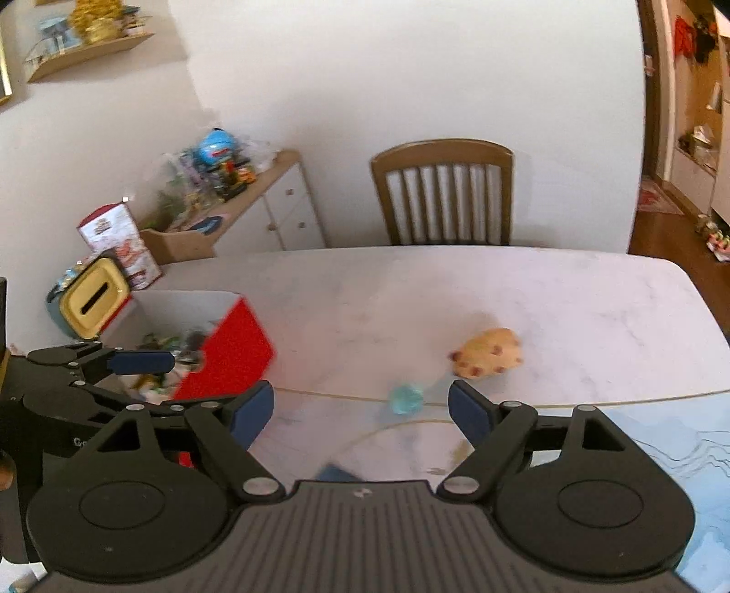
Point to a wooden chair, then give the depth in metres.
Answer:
(443, 192), 1.090 metres

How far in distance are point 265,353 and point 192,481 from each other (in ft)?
1.318

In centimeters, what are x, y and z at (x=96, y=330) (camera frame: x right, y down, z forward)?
(-59.7, 5.7, 59.7)

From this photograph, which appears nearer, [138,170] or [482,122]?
[138,170]

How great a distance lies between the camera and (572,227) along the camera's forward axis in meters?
1.103

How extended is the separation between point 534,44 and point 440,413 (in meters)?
1.079

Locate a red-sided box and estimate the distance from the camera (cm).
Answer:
(228,351), 37.6 cm

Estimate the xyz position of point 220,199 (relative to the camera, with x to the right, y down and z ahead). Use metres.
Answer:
(-0.447, -0.333, 0.982)

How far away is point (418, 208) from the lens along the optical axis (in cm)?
113.8

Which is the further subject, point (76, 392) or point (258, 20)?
point (258, 20)

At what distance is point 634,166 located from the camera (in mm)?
856

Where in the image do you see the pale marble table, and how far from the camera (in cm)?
(456, 283), 49.2 cm

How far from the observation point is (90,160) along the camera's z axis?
27.00 inches

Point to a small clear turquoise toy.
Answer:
(405,398)

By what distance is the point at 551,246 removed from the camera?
1.181 meters

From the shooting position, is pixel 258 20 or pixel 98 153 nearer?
pixel 98 153

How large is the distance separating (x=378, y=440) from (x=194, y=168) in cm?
110.5

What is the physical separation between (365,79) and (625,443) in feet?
3.840

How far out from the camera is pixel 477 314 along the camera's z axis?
43.6 centimetres

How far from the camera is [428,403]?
0.358m

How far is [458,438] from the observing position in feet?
1.044
